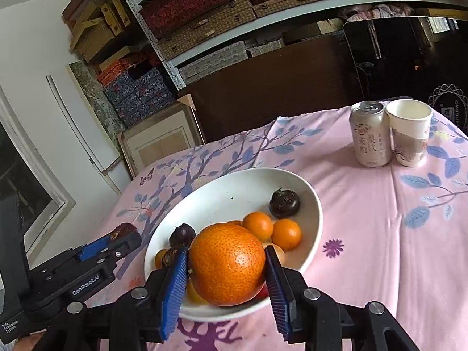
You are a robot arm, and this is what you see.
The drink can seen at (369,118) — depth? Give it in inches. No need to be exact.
10 in

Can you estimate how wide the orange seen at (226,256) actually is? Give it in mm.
37 mm

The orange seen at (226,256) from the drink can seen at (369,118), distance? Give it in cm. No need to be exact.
28 cm

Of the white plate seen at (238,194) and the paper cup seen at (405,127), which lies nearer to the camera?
The paper cup

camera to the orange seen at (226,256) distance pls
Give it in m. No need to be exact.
0.10 m

